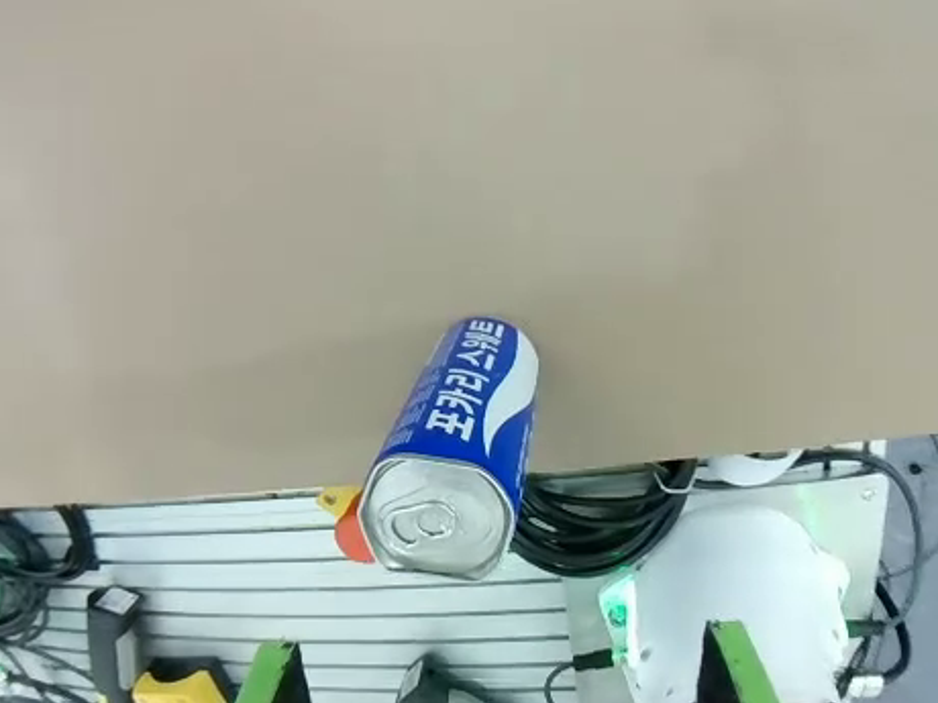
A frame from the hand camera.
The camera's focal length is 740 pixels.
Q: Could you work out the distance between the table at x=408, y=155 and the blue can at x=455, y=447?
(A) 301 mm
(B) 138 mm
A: (B) 138 mm
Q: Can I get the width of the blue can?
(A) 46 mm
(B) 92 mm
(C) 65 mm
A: (A) 46 mm
